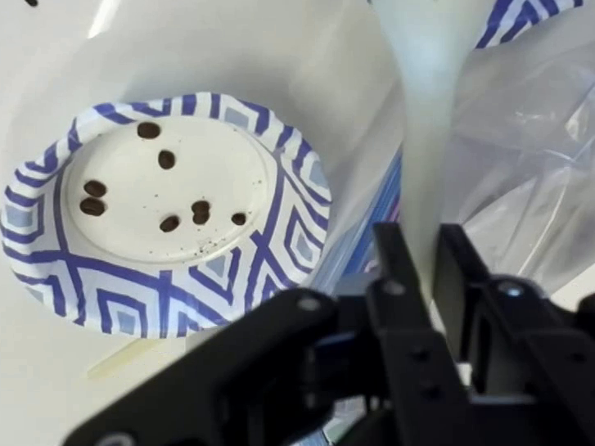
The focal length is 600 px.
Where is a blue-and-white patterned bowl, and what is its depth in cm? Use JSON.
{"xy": [122, 296], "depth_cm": 32.1}
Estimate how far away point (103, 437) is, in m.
0.086
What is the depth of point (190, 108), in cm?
24.0
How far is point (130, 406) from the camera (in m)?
0.092
